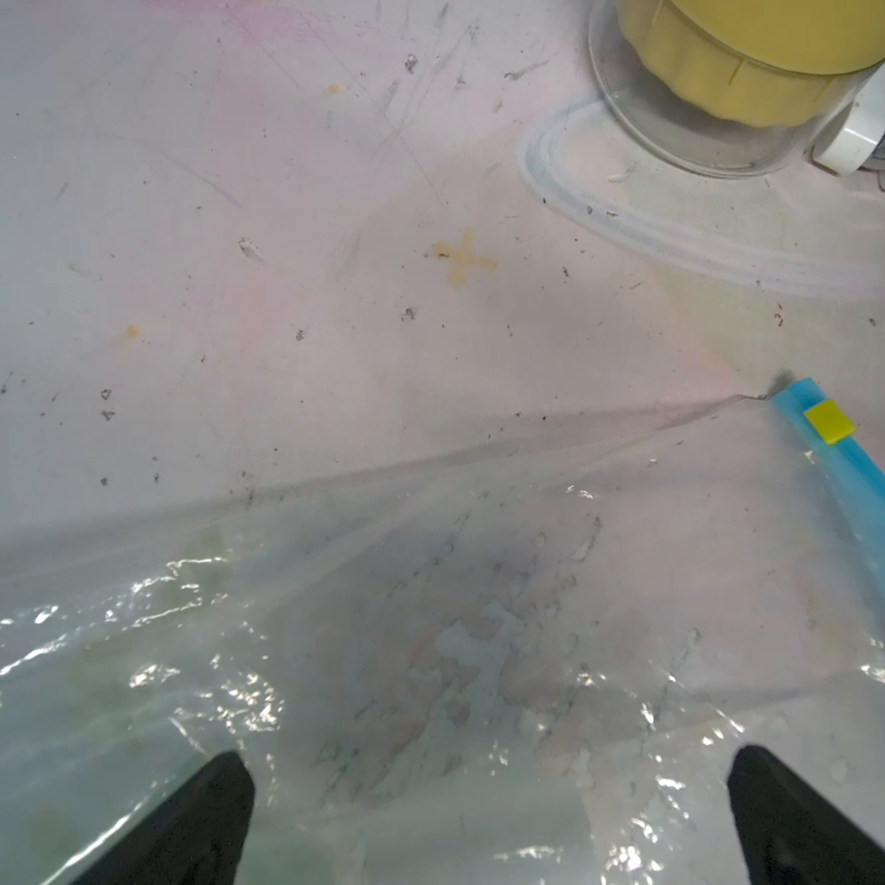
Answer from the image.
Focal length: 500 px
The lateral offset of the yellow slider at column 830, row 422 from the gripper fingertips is 12 cm to the right.
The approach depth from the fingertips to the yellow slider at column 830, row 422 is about 10 cm.
